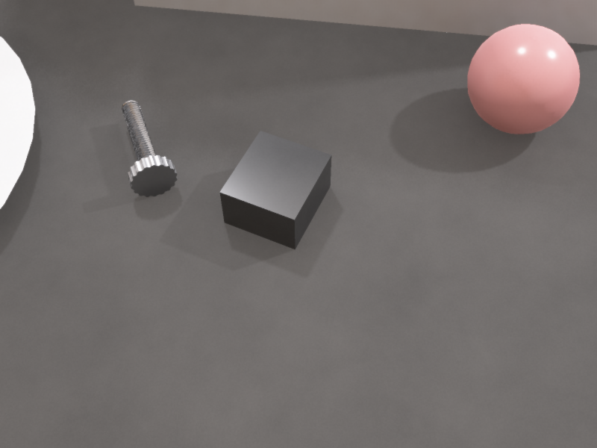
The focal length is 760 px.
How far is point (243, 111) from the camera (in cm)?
43.0
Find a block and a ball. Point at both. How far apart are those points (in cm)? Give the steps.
Block: pixel (276, 189), depth ≈ 36.5 cm
Ball: pixel (523, 79), depth ≈ 37.6 cm
Offset in the image plane ≈ 13.3 cm
Depth offset = 37.6 − 36.5 = 1.1 cm
Total distance = √(offset in the image plane² + depth offset²) = √(13.3² + 1.1²) = 13.3 cm
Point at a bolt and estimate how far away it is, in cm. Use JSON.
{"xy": [148, 166], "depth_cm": 37.7}
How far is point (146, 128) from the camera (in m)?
0.41
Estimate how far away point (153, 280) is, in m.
0.37
